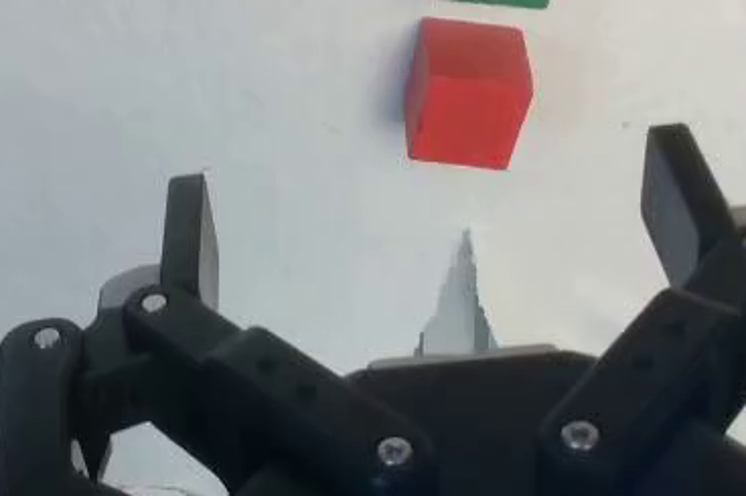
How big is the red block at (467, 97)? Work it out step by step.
Real size ≈ 6.6 cm
Edge pixels: (460, 164), (476, 23)
Size in the image = sqrt((476 - 460)^2 + (164 - 23)^2) = 142 px
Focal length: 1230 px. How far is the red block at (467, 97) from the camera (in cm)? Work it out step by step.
Distance from the camera = focal length * real size / size in the image = 1230 * 6.6 / 142 = 57.2 cm
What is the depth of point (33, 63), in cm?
62.1
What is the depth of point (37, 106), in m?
0.639
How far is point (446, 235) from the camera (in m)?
0.694
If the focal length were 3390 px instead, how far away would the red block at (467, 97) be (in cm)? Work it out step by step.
Distance from the camera = focal length * real size / size in the image = 3390 * 6.6 / 142 = 157.6 cm
